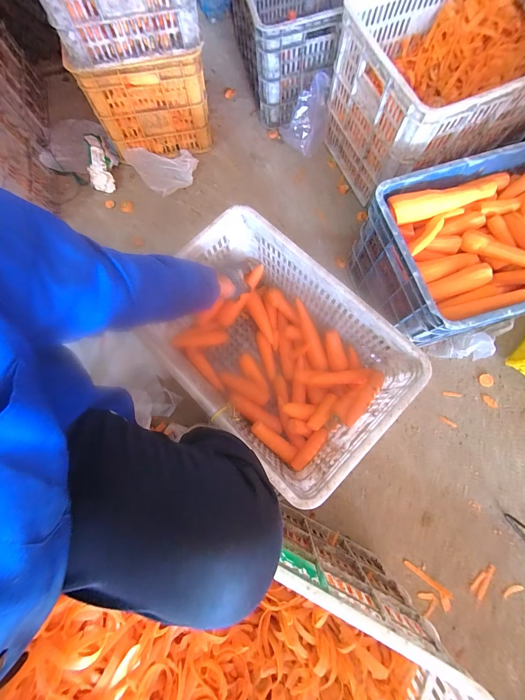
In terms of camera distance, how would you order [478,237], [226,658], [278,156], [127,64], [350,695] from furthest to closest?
[278,156] → [127,64] → [478,237] → [226,658] → [350,695]

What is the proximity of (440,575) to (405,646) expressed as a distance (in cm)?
43.9

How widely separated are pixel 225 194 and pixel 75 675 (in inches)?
44.20

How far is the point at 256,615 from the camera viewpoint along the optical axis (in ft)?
1.738

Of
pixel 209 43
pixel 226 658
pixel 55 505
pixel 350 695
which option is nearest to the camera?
pixel 55 505

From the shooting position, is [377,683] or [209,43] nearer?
[377,683]

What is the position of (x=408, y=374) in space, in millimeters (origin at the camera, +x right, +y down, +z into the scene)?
(296, 50, 535)

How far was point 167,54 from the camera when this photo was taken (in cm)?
68.2

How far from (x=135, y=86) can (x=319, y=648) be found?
53.68 inches

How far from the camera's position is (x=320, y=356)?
66.7 cm

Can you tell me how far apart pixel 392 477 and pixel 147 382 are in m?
0.727

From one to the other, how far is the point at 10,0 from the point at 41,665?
1805 mm

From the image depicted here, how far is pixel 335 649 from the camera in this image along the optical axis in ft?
1.525

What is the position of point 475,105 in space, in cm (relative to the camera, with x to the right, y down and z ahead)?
(47.1, -54.2, 58.3)

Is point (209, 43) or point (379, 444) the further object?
point (209, 43)

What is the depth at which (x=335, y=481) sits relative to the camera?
440mm

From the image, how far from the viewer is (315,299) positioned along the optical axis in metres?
0.635

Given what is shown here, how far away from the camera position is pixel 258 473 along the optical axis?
0.977 ft

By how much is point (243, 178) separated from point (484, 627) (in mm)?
1441

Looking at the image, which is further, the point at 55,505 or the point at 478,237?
the point at 478,237

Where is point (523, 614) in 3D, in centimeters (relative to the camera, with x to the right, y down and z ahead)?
(65.6, 66.6, 66.3)

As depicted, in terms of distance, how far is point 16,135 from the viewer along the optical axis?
80.8 cm

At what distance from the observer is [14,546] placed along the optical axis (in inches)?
7.15
